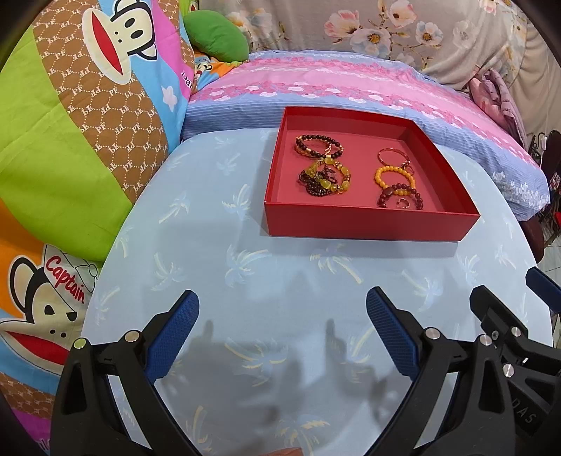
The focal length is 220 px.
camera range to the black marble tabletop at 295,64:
black marble tabletop not visible
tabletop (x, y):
217,246
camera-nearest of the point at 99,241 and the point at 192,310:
the point at 192,310
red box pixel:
368,225
